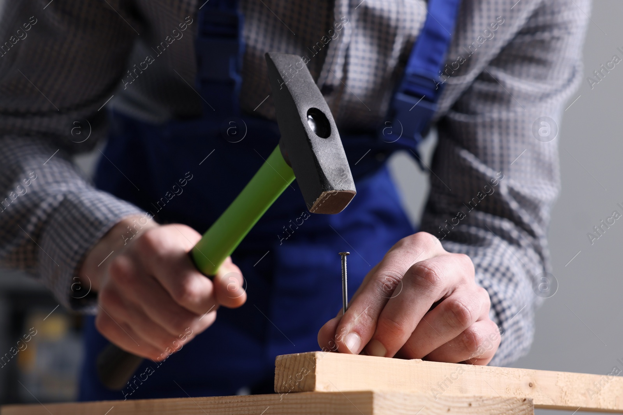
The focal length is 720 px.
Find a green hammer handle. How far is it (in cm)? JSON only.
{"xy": [212, 250], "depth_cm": 53.7}
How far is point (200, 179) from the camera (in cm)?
72.3
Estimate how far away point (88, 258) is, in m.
0.608
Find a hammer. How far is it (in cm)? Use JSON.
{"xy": [273, 177], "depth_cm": 48.3}
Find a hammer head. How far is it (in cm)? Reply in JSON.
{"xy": [310, 135], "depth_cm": 44.6}
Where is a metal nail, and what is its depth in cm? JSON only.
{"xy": [344, 282], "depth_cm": 47.5}
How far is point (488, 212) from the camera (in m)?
0.689
